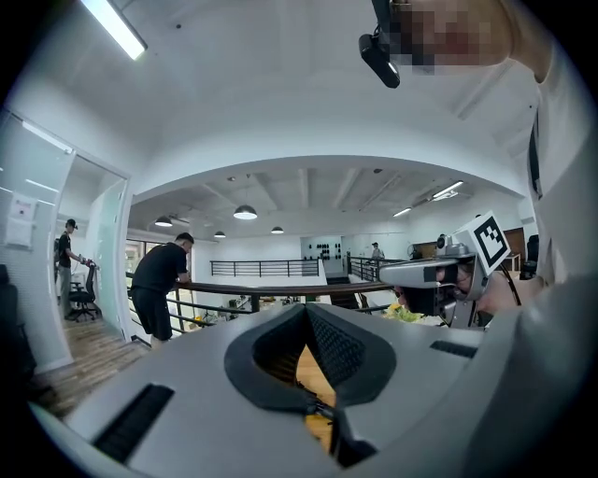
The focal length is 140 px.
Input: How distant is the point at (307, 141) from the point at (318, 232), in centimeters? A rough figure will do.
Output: 599 centimeters
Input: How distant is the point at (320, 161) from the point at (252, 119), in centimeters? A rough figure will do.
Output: 97 centimeters
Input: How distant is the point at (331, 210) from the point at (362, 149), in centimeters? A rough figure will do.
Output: 613 centimeters
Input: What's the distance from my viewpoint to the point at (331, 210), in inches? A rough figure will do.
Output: 282 inches
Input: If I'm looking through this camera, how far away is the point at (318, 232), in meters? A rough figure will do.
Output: 7.08 meters
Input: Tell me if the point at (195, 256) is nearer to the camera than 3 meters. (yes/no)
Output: no
